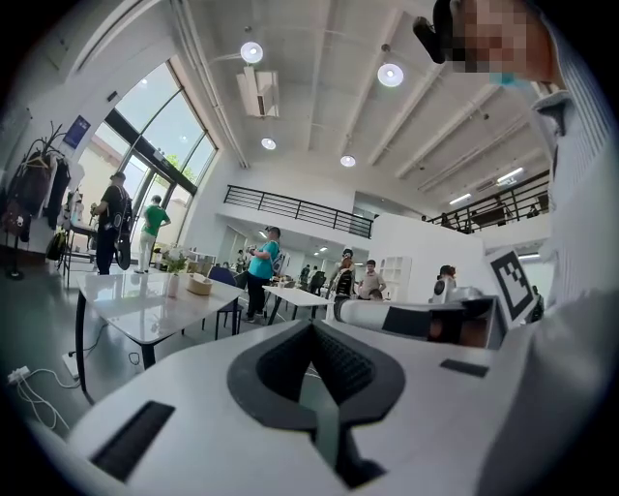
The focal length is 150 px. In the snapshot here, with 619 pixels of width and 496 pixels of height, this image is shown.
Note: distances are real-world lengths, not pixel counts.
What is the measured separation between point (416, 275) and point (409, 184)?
5.69m

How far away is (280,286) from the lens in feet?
5.44

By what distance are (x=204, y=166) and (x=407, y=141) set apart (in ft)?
24.48

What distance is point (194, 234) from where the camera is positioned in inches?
164.91

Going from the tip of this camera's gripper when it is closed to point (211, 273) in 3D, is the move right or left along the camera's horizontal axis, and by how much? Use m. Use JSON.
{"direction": "left", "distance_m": 1.234}

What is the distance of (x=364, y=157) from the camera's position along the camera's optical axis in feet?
18.45

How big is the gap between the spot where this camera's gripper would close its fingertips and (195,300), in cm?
93.6

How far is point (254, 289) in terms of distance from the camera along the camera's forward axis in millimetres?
2357

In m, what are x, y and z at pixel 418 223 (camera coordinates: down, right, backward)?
(-0.596, 2.789, -3.138)

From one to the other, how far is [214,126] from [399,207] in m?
8.34

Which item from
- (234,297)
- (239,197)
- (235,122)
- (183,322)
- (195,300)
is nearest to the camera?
(183,322)

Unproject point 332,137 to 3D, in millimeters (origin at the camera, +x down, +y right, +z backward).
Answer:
(-4357, 977, -4942)

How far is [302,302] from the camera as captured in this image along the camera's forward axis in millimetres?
1464

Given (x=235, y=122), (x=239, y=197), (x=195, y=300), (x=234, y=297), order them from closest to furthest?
(x=195, y=300) → (x=234, y=297) → (x=235, y=122) → (x=239, y=197)

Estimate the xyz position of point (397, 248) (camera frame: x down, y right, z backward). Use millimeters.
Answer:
(43, 2498, -3655)

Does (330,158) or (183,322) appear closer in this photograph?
(183,322)

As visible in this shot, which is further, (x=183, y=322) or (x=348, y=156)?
(x=348, y=156)

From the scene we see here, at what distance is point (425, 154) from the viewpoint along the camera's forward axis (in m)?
4.08

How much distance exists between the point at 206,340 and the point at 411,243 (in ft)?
14.44

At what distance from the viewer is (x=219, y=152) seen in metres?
4.26

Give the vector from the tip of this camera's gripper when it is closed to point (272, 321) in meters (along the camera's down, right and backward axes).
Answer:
(0.885, -0.454, -1.591)

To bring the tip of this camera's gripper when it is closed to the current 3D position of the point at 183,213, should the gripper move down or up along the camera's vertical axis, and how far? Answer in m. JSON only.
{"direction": "up", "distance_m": 1.118}

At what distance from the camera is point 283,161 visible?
5.83m

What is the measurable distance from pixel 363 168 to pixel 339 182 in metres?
1.46

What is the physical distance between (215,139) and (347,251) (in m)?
5.58

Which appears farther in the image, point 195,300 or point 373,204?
point 373,204

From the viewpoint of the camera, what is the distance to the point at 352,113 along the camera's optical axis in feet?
12.39
